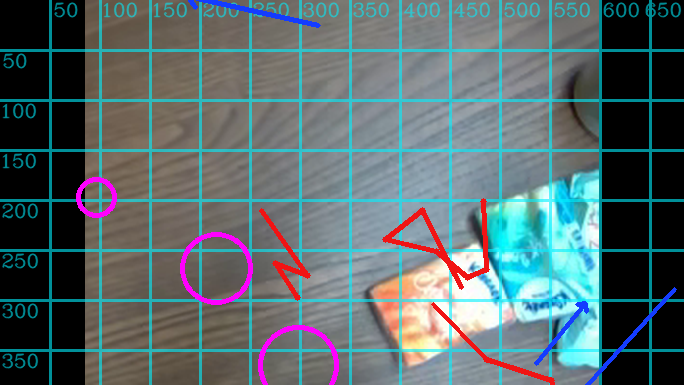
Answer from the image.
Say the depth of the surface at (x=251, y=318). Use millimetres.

409 millimetres

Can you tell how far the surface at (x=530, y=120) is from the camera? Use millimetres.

435 millimetres

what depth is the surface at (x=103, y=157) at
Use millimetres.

425 millimetres

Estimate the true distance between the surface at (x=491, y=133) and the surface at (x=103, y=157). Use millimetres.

268 millimetres

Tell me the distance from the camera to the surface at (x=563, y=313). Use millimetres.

385 millimetres

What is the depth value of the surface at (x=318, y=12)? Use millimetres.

445 millimetres

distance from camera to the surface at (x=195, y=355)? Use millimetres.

405 millimetres

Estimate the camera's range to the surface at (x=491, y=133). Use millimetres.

433 millimetres

